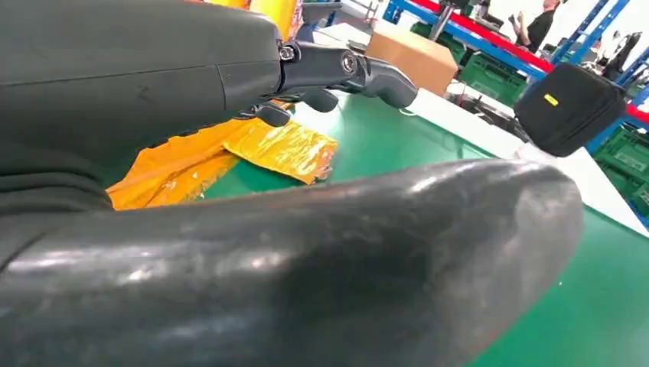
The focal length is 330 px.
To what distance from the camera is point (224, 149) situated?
0.400 m

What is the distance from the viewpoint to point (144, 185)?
31.5 cm

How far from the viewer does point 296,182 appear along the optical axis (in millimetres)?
389

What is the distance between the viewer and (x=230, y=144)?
40.2 centimetres

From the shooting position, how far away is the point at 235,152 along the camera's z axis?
39.2 cm

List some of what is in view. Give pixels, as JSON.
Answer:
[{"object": "crumpled yellow sheet", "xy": [284, 146]}]
